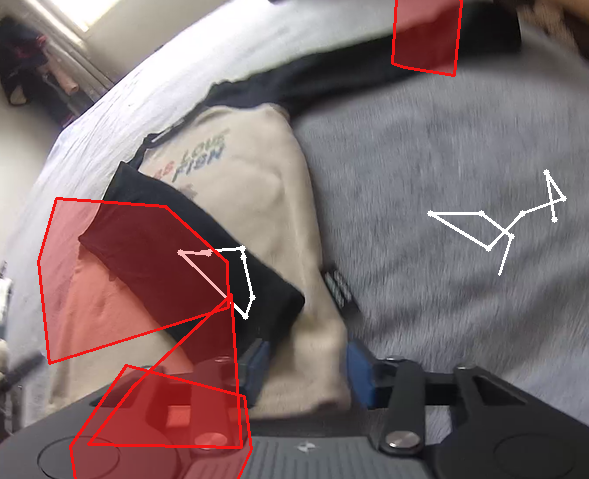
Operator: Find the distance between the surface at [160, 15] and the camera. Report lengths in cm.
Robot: Around 193.7 cm
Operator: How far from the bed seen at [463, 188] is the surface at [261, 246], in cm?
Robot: Around 15.0 cm
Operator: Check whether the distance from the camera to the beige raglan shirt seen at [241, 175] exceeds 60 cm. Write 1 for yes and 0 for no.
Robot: 0
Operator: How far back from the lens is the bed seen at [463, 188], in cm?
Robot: Around 18.8 cm
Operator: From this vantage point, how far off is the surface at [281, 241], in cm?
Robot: Around 23.5 cm
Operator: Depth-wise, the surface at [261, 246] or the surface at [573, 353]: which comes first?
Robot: The surface at [573, 353]
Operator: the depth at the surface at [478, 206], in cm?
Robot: Around 17.7 cm
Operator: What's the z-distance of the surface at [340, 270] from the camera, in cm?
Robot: Around 20.5 cm
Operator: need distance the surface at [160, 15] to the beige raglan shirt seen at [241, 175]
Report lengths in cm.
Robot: Around 256.3 cm
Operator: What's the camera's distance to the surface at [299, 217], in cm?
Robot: Around 22.7 cm
